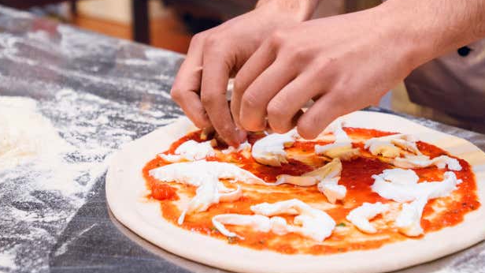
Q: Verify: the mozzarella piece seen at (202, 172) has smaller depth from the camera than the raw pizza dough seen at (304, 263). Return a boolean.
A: false
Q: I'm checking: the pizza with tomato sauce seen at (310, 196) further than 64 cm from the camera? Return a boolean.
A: true
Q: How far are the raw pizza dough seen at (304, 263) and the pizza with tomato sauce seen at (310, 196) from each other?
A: around 12.4 cm
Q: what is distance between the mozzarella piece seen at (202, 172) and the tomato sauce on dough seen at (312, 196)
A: around 9.3 cm
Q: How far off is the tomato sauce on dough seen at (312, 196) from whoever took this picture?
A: around 96.9 cm
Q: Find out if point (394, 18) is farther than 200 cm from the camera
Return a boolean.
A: false
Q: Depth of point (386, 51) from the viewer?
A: around 93.1 cm
